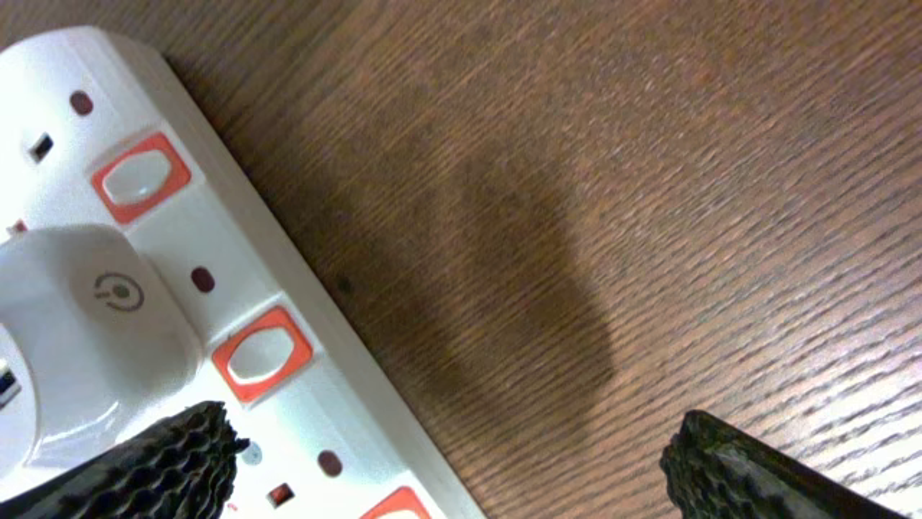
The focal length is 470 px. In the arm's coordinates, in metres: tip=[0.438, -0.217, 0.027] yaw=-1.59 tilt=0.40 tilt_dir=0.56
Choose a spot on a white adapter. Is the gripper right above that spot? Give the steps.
White adapter: pixel (87, 317)
Where the gripper would land: (484, 374)
Offset right in the image ≈ -0.066 m
Offset up in the image ≈ 0.024 m
Image right, in the arm's axes = (cos(yaw), sin(yaw)) = (cos(-1.59), sin(-1.59)) = (-0.019, -1.000)
Image up, in the arm's axes = (-sin(yaw), cos(yaw)) = (1.000, -0.019)
Move = offset right × image right + offset up × image up = -0.066 × (-0.019, -1.000) + 0.024 × (1.000, -0.019) = (0.025, 0.066) m
New position = tip + move = (0.438, -0.217) + (0.025, 0.066) = (0.463, -0.151) m
Distance to move = √(0.025² + 0.066²) = 0.071 m
Lined up (within 0.02 m)? 0.071 ≥ 0.02, so no
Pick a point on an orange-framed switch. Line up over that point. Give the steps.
Orange-framed switch: pixel (260, 353)
Where the gripper would land: (484, 374)
Offset right in the image ≈ -0.051 m
Offset up in the image ≈ 0.009 m
Image right, in the arm's axes = (cos(yaw), sin(yaw)) = (cos(-1.59), sin(-1.59)) = (-0.019, -1.000)
Image up, in the arm's axes = (-sin(yaw), cos(yaw)) = (1.000, -0.019)
Move = offset right × image right + offset up × image up = -0.051 × (-0.019, -1.000) + 0.009 × (1.000, -0.019) = (0.010, 0.051) m
New position = tip + move = (0.438, -0.217) + (0.010, 0.051) = (0.448, -0.166) m
Distance to move = √(0.010² + 0.051²) = 0.052 m
Lined up before moving (within 0.02 m)? 0.052 ≥ 0.02, so no
